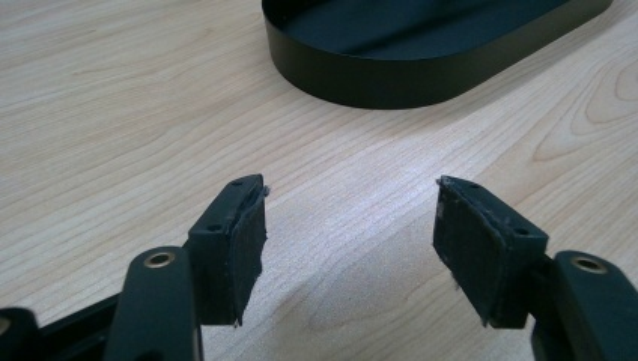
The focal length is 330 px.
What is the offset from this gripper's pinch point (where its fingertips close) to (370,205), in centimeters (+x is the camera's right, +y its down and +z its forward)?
(1.3, 0.3, 2.9)

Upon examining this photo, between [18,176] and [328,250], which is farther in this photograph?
[18,176]

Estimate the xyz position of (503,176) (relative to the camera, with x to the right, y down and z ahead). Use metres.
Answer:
(0.084, -0.002, 0.149)

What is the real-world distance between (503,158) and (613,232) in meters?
0.050

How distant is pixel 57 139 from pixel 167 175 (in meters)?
0.073

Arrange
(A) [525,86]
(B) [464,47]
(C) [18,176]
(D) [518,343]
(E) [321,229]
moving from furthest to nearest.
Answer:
(B) [464,47]
(A) [525,86]
(C) [18,176]
(E) [321,229]
(D) [518,343]

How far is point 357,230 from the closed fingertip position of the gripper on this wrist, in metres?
0.025

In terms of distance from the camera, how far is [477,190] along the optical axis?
3.44 inches

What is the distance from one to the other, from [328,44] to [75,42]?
0.187 meters

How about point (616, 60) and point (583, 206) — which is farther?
point (616, 60)

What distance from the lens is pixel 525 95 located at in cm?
18.3

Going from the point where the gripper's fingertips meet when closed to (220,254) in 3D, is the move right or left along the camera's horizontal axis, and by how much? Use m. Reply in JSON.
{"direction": "left", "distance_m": 0.031}

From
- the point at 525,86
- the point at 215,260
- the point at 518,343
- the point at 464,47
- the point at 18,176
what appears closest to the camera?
the point at 215,260

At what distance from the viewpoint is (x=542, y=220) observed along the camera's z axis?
135 millimetres

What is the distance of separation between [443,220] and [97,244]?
0.134 meters

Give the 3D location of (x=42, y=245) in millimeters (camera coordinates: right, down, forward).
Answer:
(-114, 27, 134)

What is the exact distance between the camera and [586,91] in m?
0.183

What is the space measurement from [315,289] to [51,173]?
142 mm

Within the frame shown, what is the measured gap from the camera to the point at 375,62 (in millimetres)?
158

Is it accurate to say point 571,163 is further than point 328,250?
Yes

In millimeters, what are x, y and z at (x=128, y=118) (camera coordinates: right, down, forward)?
(-108, -35, 183)

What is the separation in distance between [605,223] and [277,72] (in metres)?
0.181

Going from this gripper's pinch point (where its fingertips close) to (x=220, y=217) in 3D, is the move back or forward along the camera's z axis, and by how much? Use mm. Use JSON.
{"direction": "back", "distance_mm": 38}

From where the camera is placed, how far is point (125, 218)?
0.141m

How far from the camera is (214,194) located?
148 mm

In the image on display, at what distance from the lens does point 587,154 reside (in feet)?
0.508

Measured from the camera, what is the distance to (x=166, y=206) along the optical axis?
5.70 inches
